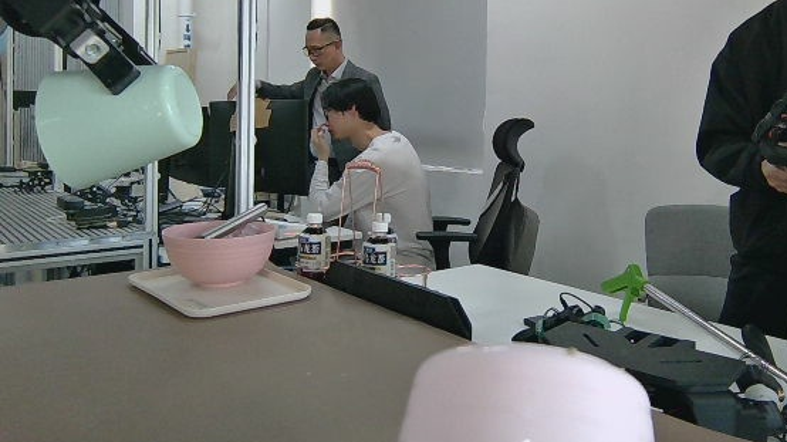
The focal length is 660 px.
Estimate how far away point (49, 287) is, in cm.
114.1
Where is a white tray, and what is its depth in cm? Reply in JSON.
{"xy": [270, 287], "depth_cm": 116.5}
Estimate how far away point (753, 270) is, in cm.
149.7
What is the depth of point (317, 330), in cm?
94.9
